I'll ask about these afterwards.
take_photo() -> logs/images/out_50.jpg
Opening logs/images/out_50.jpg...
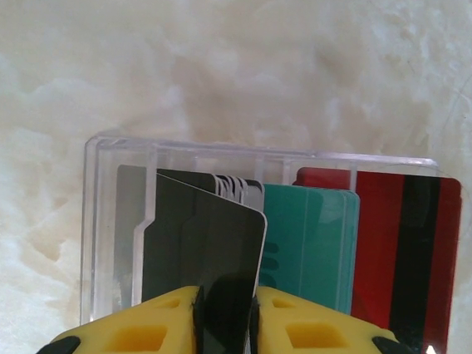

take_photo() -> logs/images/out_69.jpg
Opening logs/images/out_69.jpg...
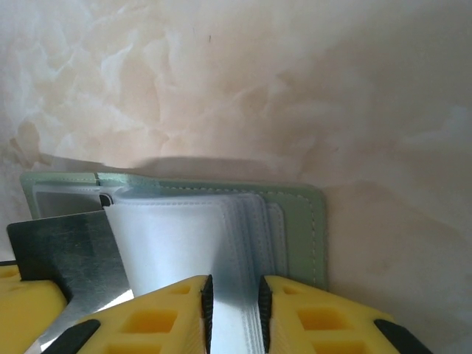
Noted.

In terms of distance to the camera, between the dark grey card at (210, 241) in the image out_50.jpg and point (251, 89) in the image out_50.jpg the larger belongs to point (251, 89) in the image out_50.jpg.
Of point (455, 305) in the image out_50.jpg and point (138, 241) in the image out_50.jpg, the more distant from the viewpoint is point (455, 305) in the image out_50.jpg.
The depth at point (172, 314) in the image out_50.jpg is 72 millimeters.
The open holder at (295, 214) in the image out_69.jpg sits 85 millimeters from the camera.
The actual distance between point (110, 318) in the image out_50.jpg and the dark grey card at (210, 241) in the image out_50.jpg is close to 34 millimeters.
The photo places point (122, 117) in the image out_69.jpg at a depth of 116 millimeters.
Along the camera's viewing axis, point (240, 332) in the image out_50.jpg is 88 millimeters out.
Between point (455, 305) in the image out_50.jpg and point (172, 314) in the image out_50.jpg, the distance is 242 millimeters.
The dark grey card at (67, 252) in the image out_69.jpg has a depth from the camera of 128 millimeters.
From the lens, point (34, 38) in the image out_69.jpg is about 135 millimeters away.
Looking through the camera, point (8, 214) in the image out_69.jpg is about 216 millimeters away.
